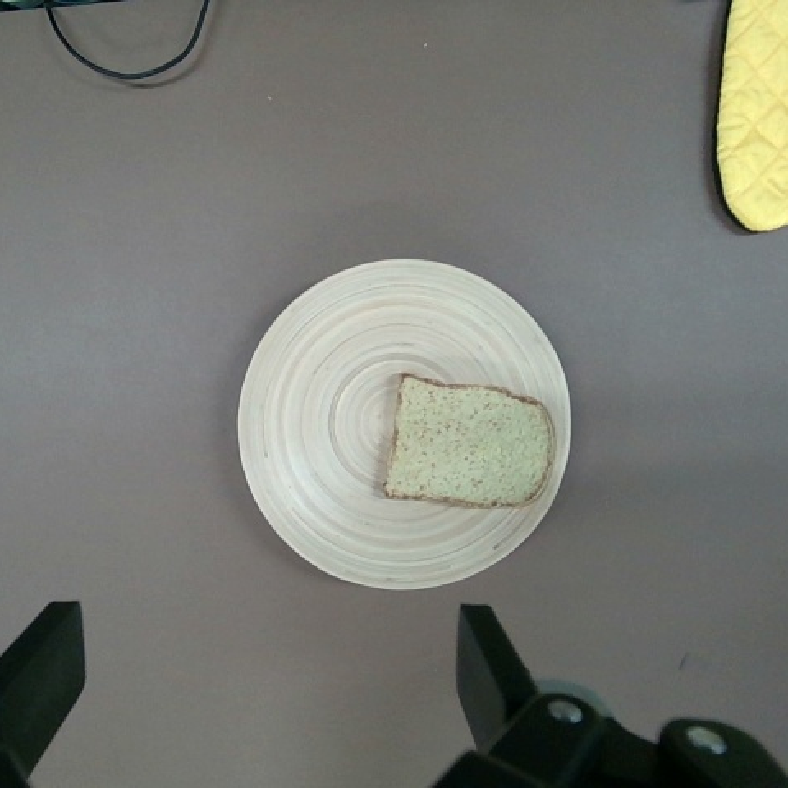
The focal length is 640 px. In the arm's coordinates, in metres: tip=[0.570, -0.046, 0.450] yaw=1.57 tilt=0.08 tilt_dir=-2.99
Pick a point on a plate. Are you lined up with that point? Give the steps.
Plate: at (317, 398)
Spot straight below the gripper: (306, 463)
Gap right in the picture ~ 0.012 m
Gap up in the picture ~ 0.061 m
Picture right, in the arm's axes = (cos(yaw), sin(yaw)) = (cos(1.57), sin(1.57)) = (0.001, 1.000)
Picture up, in the arm's axes = (-sin(yaw), cos(yaw)) = (-1.000, 0.001)
Move = gap right * picture right + gap up * picture up = 0.012 * (0.001, 1.000) + 0.061 * (-1.000, 0.001) = (-0.061, 0.012) m
Target = tip + move = (0.570, -0.046) + (-0.061, 0.012) = (0.509, -0.034) m
Distance to move = sqrt((-0.061)**2 + 0.012**2) = 0.062 m
Lined up (within 0.02 m)? 0.062 >= 0.02, so no
